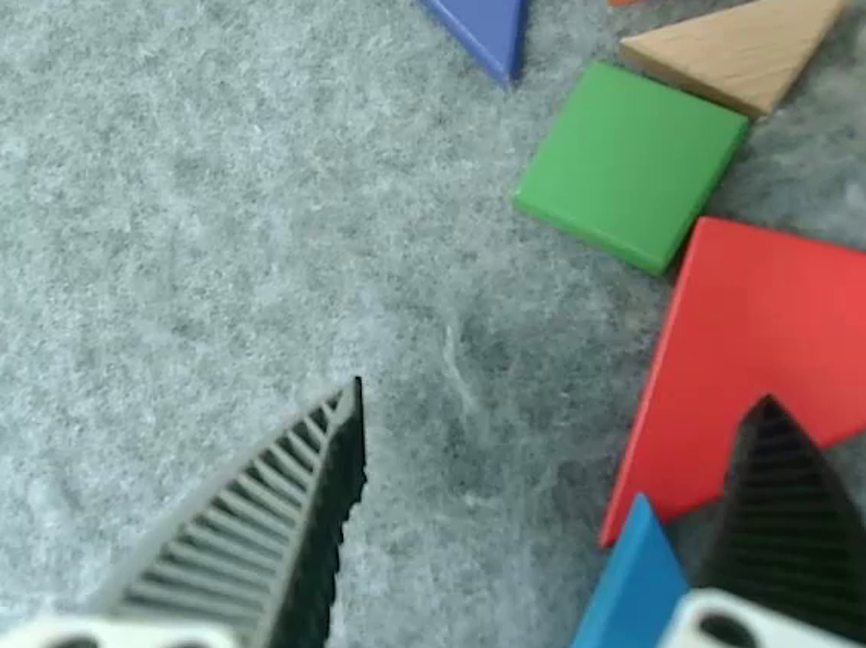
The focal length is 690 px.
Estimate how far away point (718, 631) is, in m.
0.066
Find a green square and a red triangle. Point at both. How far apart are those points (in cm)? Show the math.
Green square: at (636, 160), depth ≈ 14.1 cm
Red triangle: at (797, 360), depth ≈ 12.7 cm
Gap in the image plane ≈ 4.7 cm
Depth gap = 14.1 − 12.7 = 1.4 cm
Total distance = √(gap in the image plane² + depth gap²) = √(4.7² + 1.4²) = 4.9 cm
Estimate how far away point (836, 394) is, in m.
0.124
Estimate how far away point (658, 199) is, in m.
0.138
